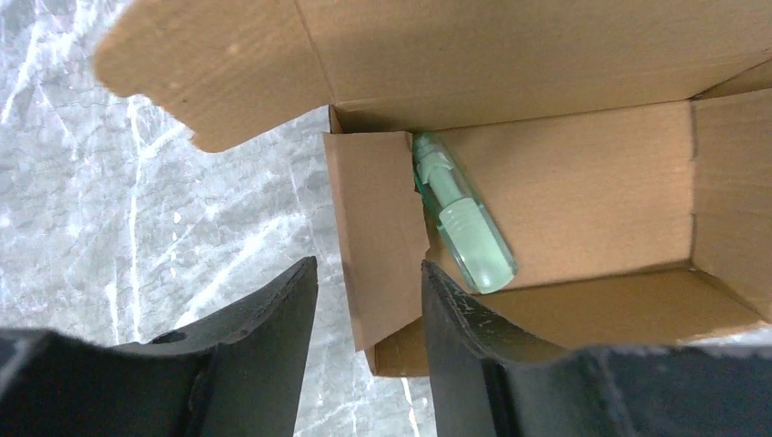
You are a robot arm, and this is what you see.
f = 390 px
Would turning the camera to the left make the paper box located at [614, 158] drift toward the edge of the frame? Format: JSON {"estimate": "yes"}
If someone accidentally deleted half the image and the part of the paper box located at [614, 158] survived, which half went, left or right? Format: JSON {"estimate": "left"}
